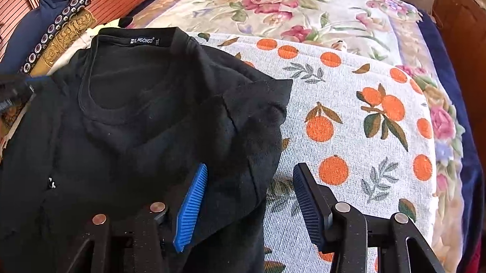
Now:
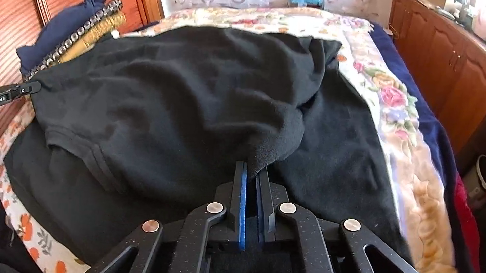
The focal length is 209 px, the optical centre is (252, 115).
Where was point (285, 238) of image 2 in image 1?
on the gripper
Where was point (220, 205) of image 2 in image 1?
on the gripper
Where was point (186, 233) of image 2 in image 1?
on the gripper
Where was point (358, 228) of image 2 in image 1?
on the gripper
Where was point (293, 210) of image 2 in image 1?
on the gripper
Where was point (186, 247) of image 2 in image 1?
on the gripper
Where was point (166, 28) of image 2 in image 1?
out of view
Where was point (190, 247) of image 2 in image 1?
on the gripper
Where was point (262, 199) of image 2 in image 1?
on the gripper
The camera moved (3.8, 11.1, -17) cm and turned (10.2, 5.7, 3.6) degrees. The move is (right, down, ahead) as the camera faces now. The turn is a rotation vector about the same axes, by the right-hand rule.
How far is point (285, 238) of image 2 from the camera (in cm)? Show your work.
Same point in image 1: it moves with the camera, so can't triangulate
Estimated depth ≈ 6.3 cm
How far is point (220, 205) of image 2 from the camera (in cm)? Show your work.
Same point in image 1: it moves with the camera, so can't triangulate
Estimated depth ≈ 7.6 cm
